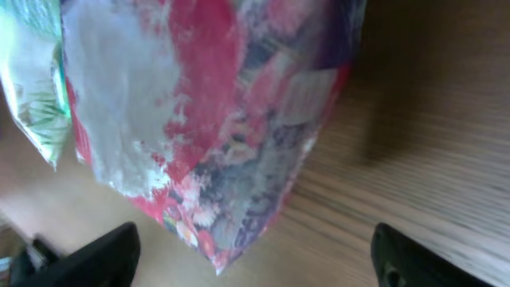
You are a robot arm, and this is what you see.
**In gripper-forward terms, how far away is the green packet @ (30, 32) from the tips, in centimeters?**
11.4 centimeters

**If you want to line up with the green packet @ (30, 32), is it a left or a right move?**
left

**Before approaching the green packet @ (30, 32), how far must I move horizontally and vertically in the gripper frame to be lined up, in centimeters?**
left: 14.9 centimeters and up: 6.7 centimeters

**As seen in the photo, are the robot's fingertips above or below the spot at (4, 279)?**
above

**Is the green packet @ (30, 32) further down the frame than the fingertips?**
no

